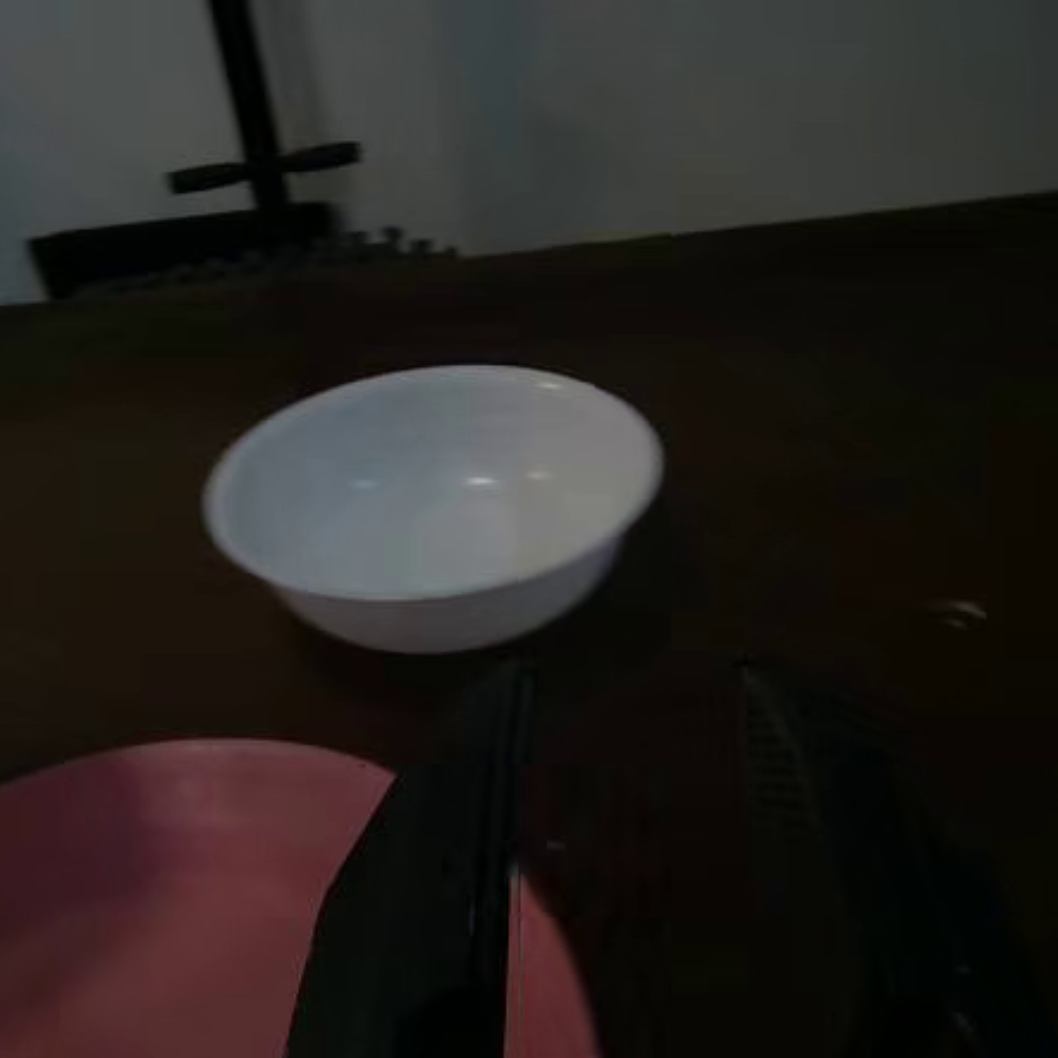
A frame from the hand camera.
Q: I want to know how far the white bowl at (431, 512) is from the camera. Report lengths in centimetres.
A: 38.6 cm.
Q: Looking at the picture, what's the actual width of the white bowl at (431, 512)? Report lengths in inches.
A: 6.1 in.
